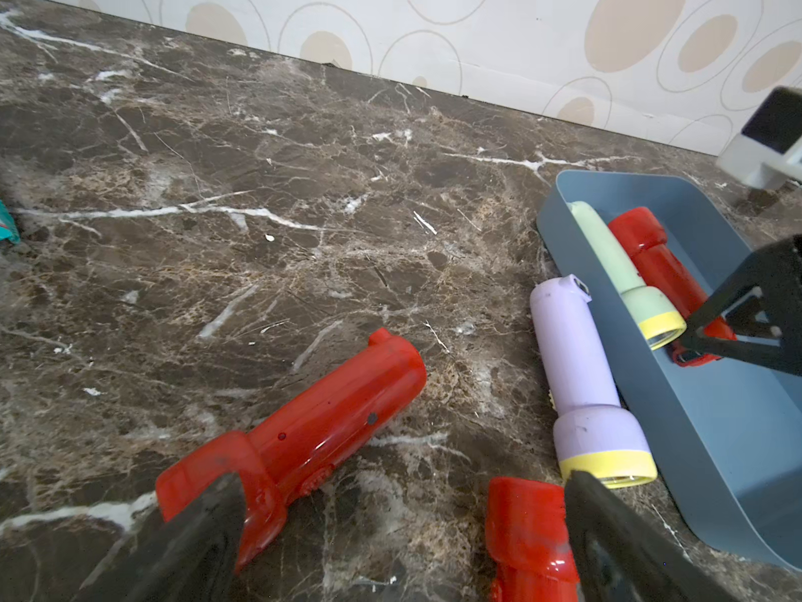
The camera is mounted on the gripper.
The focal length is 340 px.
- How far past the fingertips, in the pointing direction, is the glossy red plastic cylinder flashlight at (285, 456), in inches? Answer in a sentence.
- In the gripper's forward direction, the gap from the tips to the glossy red plastic cylinder flashlight at (285, 456) measures 1.3 in.
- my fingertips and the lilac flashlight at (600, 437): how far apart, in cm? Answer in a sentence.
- The Euclidean distance from the gripper fingertips to the lilac flashlight at (600, 437) is 13.9 cm.
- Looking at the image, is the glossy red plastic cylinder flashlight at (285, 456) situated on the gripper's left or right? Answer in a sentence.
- In the photo, the glossy red plastic cylinder flashlight at (285, 456) is found to the left of the gripper.
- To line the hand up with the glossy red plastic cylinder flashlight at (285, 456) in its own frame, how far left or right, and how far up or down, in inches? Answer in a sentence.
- The in-plane displacement from the gripper axis to the glossy red plastic cylinder flashlight at (285, 456) amounts to 1.9 in left and 1.1 in down.
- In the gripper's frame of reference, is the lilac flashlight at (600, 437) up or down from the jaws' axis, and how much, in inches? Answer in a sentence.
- The up/down offset of the lilac flashlight at (600, 437) from the tool axis, in gripper coordinates, is 2.3 in down.
